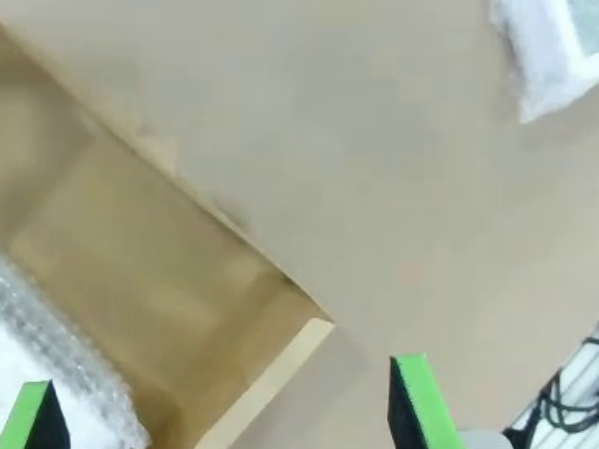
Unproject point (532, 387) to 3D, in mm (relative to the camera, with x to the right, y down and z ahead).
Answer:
(190, 130, 446)

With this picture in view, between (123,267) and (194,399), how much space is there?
0.294ft

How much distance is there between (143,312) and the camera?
353mm

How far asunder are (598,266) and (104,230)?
37.4 centimetres

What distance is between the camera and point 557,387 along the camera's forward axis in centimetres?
58.5

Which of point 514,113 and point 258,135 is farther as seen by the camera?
point 514,113

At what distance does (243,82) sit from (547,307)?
28.4cm

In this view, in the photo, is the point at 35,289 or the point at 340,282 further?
the point at 340,282

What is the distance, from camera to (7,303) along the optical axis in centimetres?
27.7

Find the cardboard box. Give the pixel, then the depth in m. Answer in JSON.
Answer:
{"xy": [228, 249], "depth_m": 0.363}

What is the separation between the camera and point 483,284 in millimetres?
415

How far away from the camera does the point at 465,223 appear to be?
40.3 cm

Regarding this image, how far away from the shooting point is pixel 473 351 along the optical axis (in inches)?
16.66

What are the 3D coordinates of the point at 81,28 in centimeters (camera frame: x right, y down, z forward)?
(-12.5, -11.5, 31.8)

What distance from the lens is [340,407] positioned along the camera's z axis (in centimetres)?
40.2

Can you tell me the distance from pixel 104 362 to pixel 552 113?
353mm

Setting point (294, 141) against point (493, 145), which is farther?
point (493, 145)

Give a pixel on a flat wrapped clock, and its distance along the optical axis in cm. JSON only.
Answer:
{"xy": [593, 13], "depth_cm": 34.2}

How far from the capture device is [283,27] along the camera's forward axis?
0.349 m
